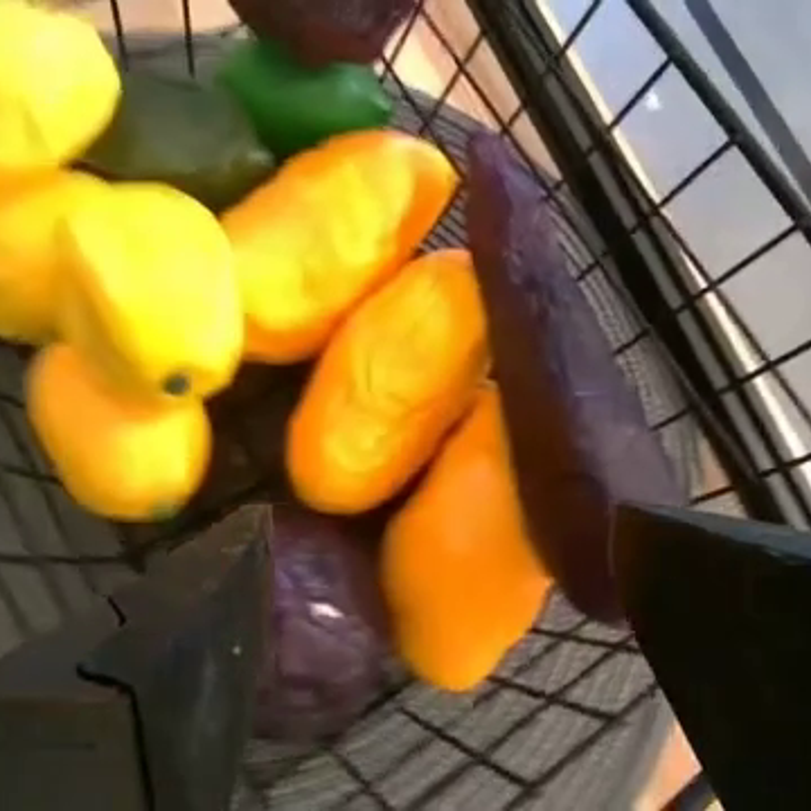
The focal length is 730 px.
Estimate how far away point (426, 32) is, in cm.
34.9
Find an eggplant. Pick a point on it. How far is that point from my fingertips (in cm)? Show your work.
Where the fingertips would meet: pixel (451, 531), depth ≈ 10.9 cm
Eggplant: pixel (327, 629), depth ≈ 19.5 cm
Forward = object depth − fingertip depth = 19.5 − 10.9 = 8.6 cm
Right of the fingertips ≈ -2.5 cm
Down from the fingertips ≈ 4.1 cm
Total distance = √(forward² + right² + down²) = √(8.6² + (-2.5)² + 4.1²) = 9.8 cm
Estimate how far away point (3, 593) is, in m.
0.23
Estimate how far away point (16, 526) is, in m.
0.24
